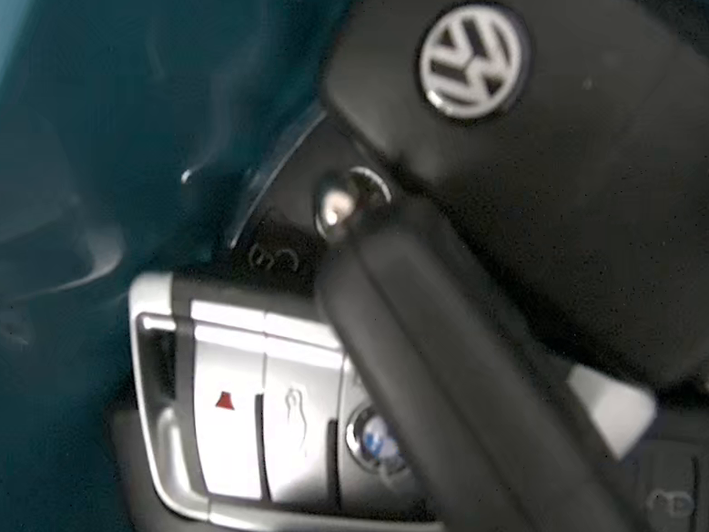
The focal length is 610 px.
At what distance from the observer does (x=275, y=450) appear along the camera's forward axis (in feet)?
0.299

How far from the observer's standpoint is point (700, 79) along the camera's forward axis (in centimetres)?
7.3

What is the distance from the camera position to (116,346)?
0.106 metres

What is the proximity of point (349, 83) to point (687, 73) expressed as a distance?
39 millimetres

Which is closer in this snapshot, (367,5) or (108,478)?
(367,5)

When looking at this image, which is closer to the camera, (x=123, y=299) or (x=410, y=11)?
(x=410, y=11)

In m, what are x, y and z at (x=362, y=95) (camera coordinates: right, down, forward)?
(0.001, -0.020, 0.081)

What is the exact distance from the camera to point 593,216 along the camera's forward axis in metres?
0.076

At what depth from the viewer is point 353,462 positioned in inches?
3.52

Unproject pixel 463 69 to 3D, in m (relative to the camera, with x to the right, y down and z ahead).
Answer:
(0.013, -0.022, 0.077)

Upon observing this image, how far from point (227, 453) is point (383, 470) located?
0.025 metres

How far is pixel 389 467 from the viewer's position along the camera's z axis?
8.7 cm

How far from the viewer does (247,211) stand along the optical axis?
4.04 inches

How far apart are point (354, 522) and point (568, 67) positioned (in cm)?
6.4

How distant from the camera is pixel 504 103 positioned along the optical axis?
77 millimetres

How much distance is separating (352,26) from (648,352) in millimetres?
53

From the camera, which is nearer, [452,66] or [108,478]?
[452,66]

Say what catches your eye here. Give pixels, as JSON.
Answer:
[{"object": "dark teal storage box", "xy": [3, 181]}]
